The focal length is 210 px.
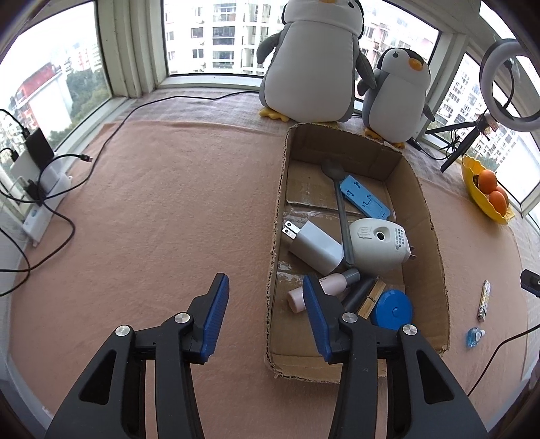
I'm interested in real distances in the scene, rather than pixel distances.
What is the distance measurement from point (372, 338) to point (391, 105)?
401mm

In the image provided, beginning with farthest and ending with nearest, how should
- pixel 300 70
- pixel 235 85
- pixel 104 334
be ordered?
pixel 235 85 → pixel 300 70 → pixel 104 334

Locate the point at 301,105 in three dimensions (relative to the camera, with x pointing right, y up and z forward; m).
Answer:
(0.061, 0.205, 0.311)

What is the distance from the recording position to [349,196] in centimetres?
23.8

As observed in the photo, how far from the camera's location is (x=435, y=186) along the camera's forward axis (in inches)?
12.23

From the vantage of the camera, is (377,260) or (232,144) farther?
(232,144)

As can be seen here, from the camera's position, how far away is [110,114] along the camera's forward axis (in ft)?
1.083

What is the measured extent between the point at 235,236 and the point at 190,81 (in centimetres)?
43.6

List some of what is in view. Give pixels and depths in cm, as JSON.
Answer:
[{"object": "pink bottle", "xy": [334, 284], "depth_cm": 17.1}, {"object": "wooden clip", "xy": [371, 299], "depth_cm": 17.1}, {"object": "grey spoon", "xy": [341, 206], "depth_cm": 21.4}, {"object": "blue plastic holder", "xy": [366, 196], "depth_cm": 24.4}, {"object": "white charger", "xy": [314, 245], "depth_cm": 17.5}, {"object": "cardboard box", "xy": [426, 217], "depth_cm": 18.3}]

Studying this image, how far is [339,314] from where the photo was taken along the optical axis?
0.082 m

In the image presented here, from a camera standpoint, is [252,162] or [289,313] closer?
[289,313]

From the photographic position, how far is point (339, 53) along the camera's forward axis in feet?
0.758

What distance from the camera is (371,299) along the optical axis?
17.2 cm

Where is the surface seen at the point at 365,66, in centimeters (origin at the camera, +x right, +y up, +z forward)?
(17.7, 28.2, 25.7)

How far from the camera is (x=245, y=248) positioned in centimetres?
20.9

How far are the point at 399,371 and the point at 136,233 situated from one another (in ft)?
0.833

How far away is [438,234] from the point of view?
0.810 feet

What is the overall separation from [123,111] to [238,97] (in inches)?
10.84
